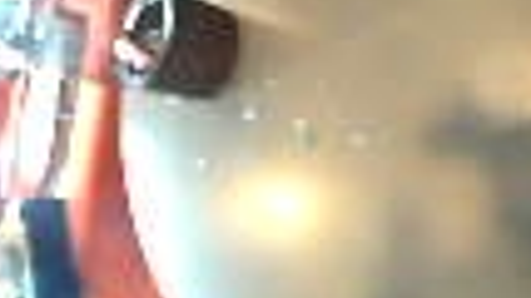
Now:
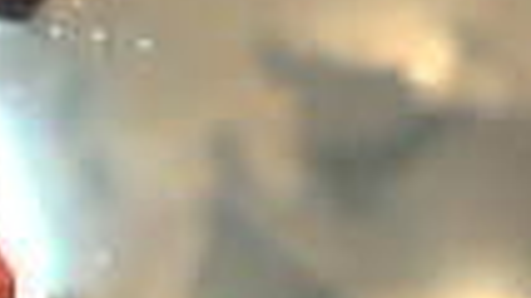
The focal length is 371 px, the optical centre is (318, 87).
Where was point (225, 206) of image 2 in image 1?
out of view
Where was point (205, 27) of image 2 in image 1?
[420, 119]
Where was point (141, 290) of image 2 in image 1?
out of view
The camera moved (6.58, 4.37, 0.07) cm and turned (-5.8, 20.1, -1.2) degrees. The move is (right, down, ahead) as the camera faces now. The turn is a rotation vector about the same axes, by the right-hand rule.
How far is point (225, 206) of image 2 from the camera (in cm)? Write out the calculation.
Same point in image 1: out of view, so can't triangulate
Depth ≈ 26.1 cm
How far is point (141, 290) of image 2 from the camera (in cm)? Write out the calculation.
Same point in image 1: out of view, so can't triangulate
Depth ≈ 27.4 cm
